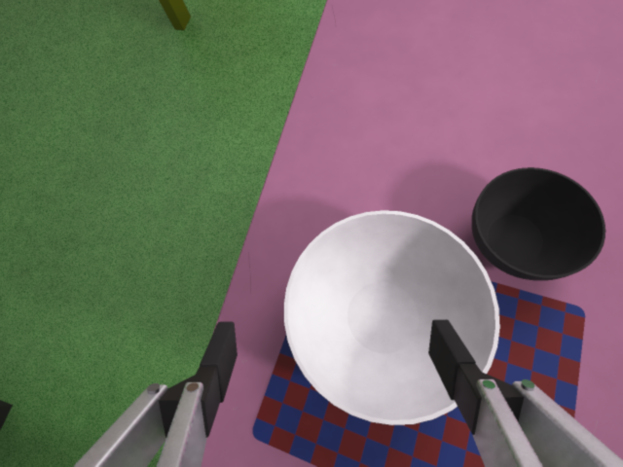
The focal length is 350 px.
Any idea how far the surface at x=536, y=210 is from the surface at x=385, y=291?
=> Roughly 17.2 cm
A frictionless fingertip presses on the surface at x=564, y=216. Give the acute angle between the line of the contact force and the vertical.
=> Roughly 58 degrees
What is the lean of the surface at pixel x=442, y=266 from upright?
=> Roughly 33 degrees
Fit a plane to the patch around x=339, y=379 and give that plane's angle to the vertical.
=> Roughly 33 degrees
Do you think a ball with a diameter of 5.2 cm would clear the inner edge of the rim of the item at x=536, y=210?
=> Yes
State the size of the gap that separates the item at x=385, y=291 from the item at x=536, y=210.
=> Roughly 1.9 cm
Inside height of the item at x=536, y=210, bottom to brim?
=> Roughly 5.0 cm
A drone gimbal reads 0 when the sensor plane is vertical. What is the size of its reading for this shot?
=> Roughly 68 degrees
